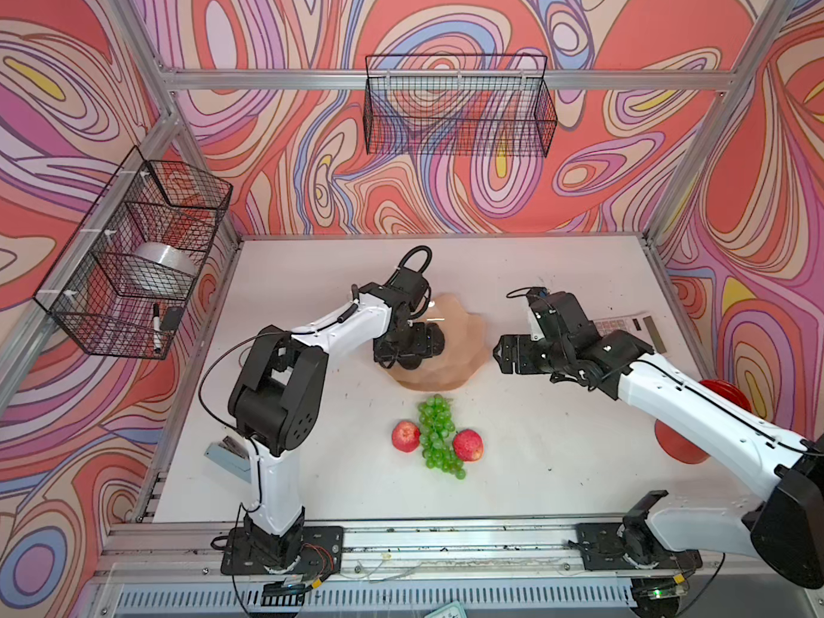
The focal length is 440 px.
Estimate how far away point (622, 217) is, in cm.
125.6
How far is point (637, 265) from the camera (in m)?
1.196
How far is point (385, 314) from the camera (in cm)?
67.1
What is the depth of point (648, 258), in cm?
122.3
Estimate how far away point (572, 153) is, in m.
1.092
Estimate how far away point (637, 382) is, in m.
0.536
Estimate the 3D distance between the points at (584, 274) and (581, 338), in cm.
58.3
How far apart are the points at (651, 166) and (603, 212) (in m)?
0.173
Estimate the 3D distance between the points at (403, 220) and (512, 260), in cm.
32.7
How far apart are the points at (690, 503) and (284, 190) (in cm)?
106.6
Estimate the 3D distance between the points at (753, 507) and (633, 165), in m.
0.841
